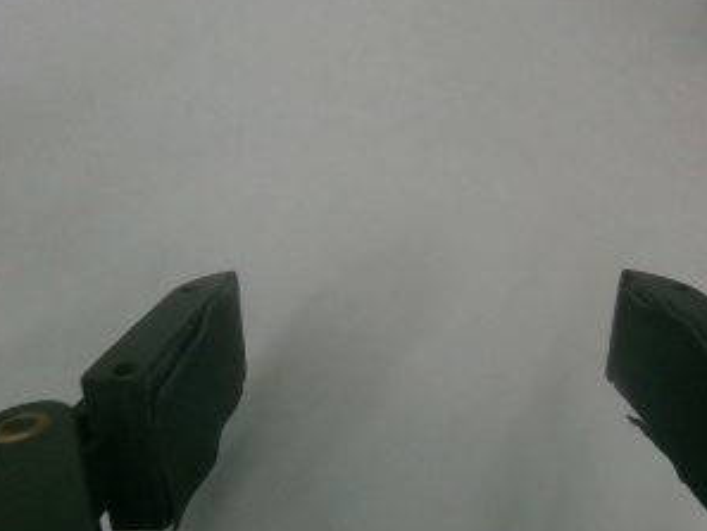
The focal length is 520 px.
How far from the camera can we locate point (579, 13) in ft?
0.704

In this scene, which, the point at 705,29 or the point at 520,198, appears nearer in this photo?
the point at 520,198

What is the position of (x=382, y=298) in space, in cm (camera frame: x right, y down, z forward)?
(0.8, 1.0, 14.8)

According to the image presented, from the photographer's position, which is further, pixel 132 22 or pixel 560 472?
pixel 132 22

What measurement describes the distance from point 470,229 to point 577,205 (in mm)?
44

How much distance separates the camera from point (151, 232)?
5.55 inches

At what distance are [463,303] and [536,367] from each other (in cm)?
2.9

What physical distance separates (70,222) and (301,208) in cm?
6.1

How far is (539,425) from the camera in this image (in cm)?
14.4

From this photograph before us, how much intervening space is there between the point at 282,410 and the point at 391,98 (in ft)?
0.355

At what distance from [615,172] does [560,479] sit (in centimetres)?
11.1

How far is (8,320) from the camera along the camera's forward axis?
0.412 feet

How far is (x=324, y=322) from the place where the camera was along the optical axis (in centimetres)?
14.2

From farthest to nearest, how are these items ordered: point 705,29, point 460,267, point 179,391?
point 705,29 → point 460,267 → point 179,391

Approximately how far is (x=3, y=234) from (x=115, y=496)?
0.093 meters

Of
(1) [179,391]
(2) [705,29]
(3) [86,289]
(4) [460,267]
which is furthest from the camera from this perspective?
(2) [705,29]

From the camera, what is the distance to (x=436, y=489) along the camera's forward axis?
0.131 meters

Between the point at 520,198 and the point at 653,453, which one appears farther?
the point at 520,198

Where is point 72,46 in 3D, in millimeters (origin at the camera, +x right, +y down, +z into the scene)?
(-83, -65, 157)

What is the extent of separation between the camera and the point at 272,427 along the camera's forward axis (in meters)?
0.129

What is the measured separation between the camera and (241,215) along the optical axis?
0.148m

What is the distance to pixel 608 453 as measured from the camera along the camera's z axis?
14.5cm

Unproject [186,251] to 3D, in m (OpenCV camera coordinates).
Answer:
(-0.045, -0.004, 0.141)
